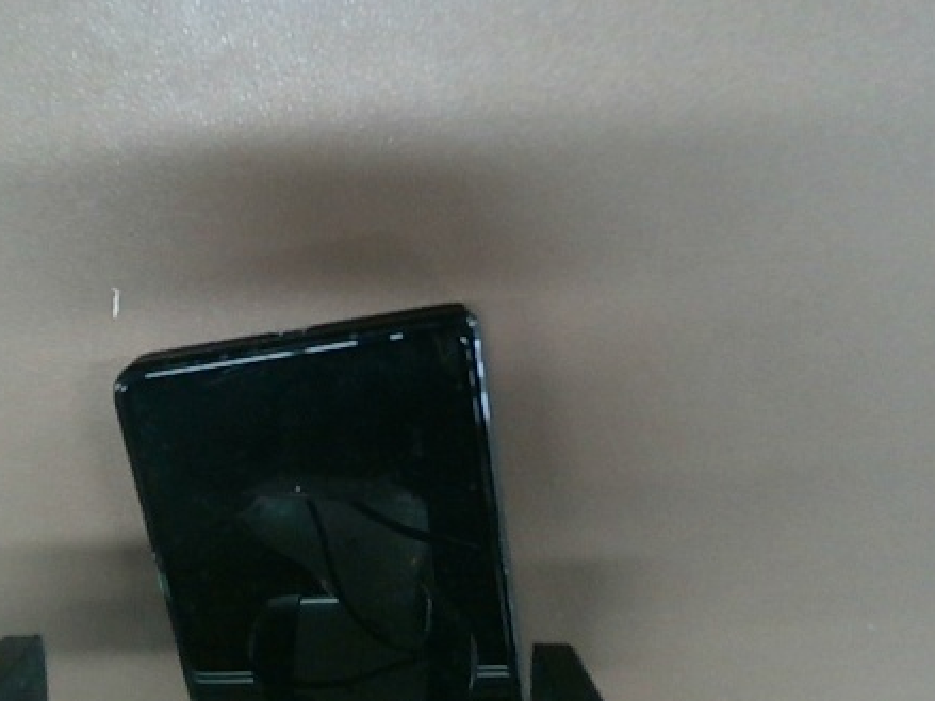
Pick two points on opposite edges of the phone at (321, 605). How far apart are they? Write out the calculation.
Physical size ≈ 6.8 cm
Endpoints: (173, 624), (507, 583)
Size in the image = √((507 - 173)² + (624 - 583)²) = 337 px
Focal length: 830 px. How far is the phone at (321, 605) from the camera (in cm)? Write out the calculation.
Depth = focal length · physical size / size in the image = 830 · 6.8 / 337 = 16.7 cm
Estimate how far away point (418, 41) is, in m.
0.149
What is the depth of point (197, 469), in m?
0.159
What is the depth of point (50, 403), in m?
0.168
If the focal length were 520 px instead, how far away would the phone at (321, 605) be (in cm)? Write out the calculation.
Depth = focal length · physical size / size in the image = 520 · 6.8 / 337 = 10.5 cm
